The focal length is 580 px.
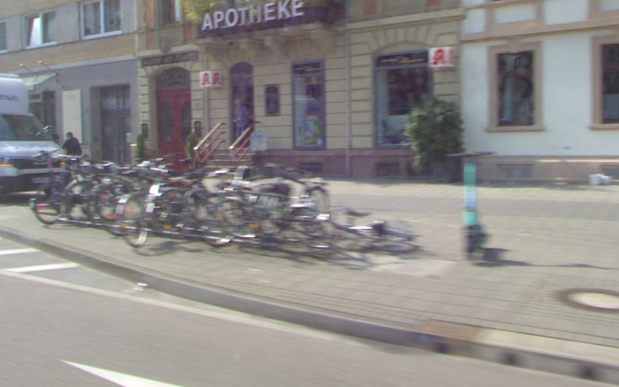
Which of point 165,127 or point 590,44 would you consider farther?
point 165,127

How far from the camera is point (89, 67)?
24.5 meters

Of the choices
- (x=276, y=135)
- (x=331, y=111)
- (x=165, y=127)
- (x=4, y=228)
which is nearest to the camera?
(x=4, y=228)

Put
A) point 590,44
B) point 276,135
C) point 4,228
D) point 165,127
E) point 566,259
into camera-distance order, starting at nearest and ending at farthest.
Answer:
point 566,259, point 4,228, point 590,44, point 276,135, point 165,127

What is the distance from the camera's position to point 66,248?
26.6ft

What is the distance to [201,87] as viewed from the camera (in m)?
20.6

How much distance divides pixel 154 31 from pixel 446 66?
1159 centimetres

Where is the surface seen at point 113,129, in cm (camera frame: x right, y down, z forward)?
(-830, -265, 2476)

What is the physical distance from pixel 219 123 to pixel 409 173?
296 inches

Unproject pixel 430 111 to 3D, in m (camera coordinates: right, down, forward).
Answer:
(3.24, -2.12, 15.34)

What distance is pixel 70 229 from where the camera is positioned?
9.66 m

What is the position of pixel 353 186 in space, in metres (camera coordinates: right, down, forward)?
(1.21, -0.19, 15.85)

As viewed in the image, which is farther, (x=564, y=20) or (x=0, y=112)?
(x=0, y=112)

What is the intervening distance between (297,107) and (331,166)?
268 inches

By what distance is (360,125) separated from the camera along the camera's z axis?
17478mm

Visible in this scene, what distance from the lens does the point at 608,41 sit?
45.3 feet

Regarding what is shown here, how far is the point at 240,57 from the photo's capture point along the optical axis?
767 inches

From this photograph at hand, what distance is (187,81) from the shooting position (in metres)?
20.6

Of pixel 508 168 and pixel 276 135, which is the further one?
pixel 276 135

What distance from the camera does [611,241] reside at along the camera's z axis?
8.02 meters

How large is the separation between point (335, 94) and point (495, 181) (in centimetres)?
551

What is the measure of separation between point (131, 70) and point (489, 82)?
13.9 m

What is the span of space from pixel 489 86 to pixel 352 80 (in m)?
4.04
